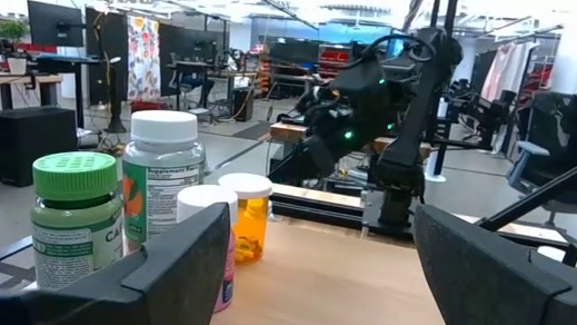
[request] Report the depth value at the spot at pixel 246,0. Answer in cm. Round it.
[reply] 505 cm.
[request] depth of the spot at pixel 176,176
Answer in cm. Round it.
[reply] 27 cm.
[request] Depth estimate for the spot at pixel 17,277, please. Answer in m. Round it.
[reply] 1.61 m.
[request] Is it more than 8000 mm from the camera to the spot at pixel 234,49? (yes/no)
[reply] No.
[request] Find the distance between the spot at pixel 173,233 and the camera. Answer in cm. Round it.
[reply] 8 cm.
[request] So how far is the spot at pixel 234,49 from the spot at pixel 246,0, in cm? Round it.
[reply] 69 cm.
